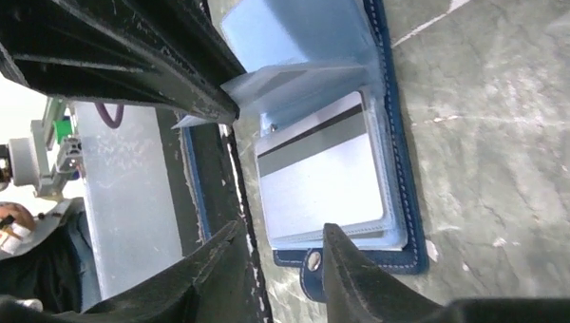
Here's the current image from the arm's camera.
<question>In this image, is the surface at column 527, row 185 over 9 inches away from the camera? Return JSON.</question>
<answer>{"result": false}</answer>
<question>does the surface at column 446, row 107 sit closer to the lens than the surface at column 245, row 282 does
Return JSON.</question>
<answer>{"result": true}</answer>
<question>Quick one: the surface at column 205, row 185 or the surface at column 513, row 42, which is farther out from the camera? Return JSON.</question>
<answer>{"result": "surface at column 205, row 185"}</answer>
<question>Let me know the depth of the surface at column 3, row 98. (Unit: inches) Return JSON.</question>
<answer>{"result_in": 85.6}</answer>
